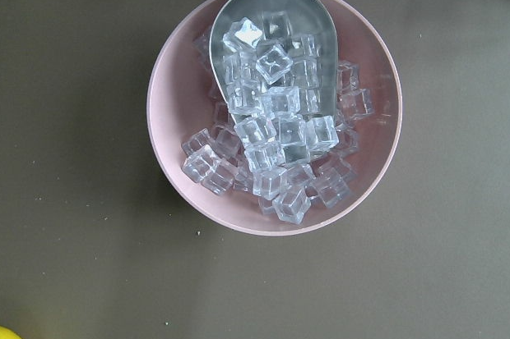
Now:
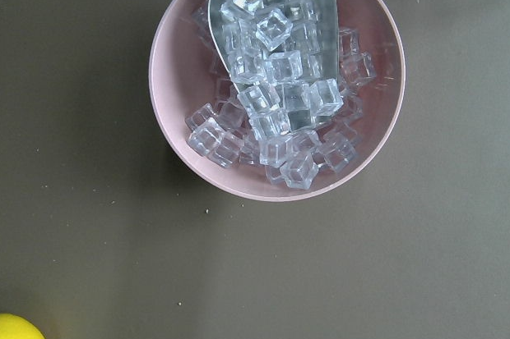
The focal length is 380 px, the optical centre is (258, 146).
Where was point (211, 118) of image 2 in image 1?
[207, 145]
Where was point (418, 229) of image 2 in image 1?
[408, 263]
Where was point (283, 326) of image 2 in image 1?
out of view
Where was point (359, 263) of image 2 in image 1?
[348, 294]
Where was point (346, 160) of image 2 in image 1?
[339, 195]
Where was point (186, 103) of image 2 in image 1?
[183, 128]
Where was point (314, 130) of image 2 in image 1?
[309, 164]
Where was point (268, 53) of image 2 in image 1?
[267, 86]
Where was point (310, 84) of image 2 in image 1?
[307, 121]
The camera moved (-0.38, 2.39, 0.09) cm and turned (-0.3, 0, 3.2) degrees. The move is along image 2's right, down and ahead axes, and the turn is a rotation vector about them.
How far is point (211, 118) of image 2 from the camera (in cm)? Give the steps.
Match in image 1: (207, 145)
Lens distortion: small
With the camera's turn undone = (207, 145) rotated by (0.3, 0, -3.2) degrees = (207, 146)
Shift in y = 146 - 118 = 28 px
Pixels from centre = 146 - 146 = 0 px
Depth = (focal length * move down - pixels from centre * move ahead) / shift = (380 * 2.39 - 0 * 0.09) / 28 = (908.2 - 0) / 28 = 908.2 / 28 = 32.4 cm
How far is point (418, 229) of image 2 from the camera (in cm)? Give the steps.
Match in image 1: (408, 263)
Lens distortion: small
With the camera's turn undone = (408, 263) rotated by (0.3, 0, -3.2) degrees = (414, 252)
Shift in y = 252 - 229 = 23 px
Pixels from centre = 252 - 146 = 106 px
Depth = (focal length * move down - pixels from centre * move ahead) / shift = (380 * 2.39 - 106 * 0.09) / 23 = (908.2 - 9.54) / 23 = 898.66 / 23 = 39.1 cm
